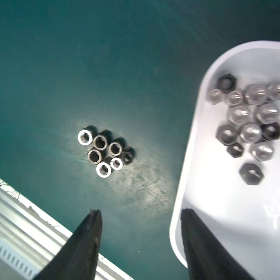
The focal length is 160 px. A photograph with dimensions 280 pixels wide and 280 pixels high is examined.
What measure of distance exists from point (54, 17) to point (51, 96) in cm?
11.0

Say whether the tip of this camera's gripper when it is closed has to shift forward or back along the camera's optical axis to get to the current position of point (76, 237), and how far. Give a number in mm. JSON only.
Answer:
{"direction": "back", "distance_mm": 26}

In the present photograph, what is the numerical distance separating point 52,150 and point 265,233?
350 mm

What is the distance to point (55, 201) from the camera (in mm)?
281

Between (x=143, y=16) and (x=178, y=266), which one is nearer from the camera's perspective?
(x=143, y=16)

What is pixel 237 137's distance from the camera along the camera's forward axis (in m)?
0.213

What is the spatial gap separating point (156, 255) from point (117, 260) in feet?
0.231

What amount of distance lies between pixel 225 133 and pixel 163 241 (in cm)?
18.6

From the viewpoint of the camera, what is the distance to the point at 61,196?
0.911ft

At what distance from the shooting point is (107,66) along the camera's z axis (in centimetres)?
23.1

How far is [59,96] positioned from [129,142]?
13.3cm

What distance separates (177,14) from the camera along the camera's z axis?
0.677 ft

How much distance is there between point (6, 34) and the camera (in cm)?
24.5

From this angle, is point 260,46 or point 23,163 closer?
point 260,46

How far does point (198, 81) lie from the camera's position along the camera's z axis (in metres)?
0.216

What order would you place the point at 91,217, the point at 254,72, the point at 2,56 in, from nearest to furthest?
1. the point at 91,217
2. the point at 254,72
3. the point at 2,56

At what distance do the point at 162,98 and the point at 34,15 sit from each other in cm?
23.2

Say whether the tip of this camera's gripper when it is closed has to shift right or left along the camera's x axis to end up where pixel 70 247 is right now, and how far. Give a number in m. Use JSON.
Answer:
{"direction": "left", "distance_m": 0.027}

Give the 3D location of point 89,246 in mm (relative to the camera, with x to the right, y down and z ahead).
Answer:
(-22, 43, 70)

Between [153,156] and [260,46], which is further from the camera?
[153,156]

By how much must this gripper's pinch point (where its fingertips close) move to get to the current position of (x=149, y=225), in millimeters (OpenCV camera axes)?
(16, 82, 165)

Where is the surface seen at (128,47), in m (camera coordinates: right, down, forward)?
(-0.018, -0.124, 0.222)

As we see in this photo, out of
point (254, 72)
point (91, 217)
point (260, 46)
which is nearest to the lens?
point (91, 217)

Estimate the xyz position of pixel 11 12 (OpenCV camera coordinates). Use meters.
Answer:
(-0.204, -0.187, 0.238)

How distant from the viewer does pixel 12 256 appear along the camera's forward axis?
317 mm

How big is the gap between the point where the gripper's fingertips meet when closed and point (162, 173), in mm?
152

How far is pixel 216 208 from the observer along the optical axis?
239 mm
